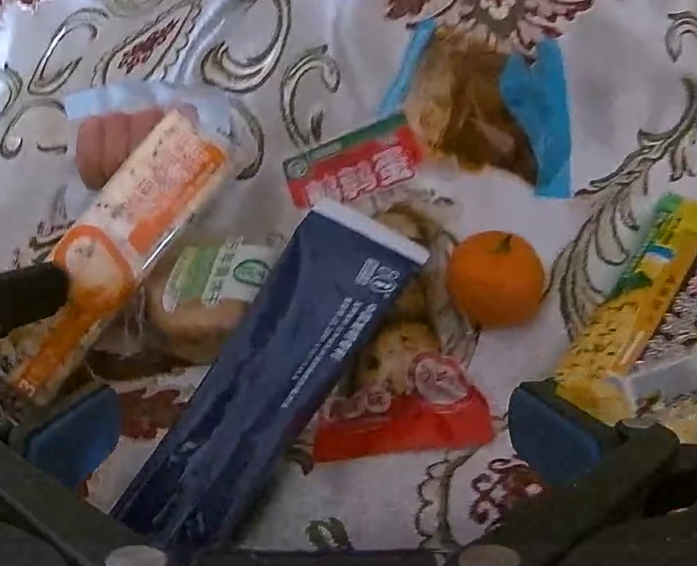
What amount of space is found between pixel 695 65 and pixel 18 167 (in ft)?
1.128

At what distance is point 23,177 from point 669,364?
1.008ft

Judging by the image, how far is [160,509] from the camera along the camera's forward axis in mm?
166

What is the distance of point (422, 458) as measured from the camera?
7.17 inches

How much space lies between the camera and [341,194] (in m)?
0.261

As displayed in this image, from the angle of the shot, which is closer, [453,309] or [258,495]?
[258,495]

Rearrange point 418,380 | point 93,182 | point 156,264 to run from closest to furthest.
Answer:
point 418,380, point 156,264, point 93,182

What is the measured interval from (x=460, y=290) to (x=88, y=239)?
139 mm

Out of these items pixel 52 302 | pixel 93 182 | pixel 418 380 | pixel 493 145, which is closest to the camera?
pixel 52 302

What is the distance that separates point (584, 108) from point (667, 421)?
0.487ft

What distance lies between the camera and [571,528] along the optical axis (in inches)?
2.54

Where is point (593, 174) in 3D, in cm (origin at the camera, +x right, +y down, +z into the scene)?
(11.0, -4.7, 25.0)

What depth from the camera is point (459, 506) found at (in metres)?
0.161

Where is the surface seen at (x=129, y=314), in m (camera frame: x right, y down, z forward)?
(-0.085, 0.013, 0.223)

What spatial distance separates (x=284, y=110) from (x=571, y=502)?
0.237 meters

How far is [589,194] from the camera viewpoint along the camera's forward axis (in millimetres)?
246

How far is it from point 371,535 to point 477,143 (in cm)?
16.7

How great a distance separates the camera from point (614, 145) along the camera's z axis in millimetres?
250

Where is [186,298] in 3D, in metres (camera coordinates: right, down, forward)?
(-0.059, 0.006, 0.216)

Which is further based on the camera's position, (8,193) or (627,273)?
(8,193)

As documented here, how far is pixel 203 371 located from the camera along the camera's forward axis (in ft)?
0.714

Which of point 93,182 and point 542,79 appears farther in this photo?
point 93,182

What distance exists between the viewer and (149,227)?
22.1cm
